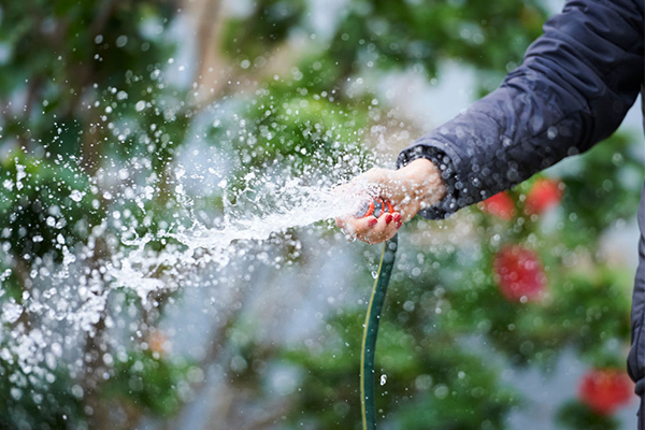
Next: overall length of the jacket cuff at column 445, row 174.
0.1 m.

Looking at this photo, what's the depth of the jacket cuff at column 445, row 174?
1.4 m.

